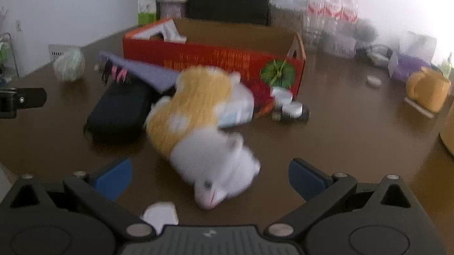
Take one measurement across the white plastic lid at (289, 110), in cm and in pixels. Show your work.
True span: about 3.1 cm
Edge pixels: (281, 110), (302, 110)
Apparent span = 302 - 281 = 21 px
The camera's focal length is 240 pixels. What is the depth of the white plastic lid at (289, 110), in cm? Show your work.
Depth = focal length * true span / apparent span = 240 * 3.1 / 21 = 35.4 cm
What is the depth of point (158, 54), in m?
0.42
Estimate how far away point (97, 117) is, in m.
0.27
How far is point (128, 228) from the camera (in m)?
0.06
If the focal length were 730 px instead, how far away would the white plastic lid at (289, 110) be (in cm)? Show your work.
Depth = focal length * true span / apparent span = 730 * 3.1 / 21 = 107.8 cm
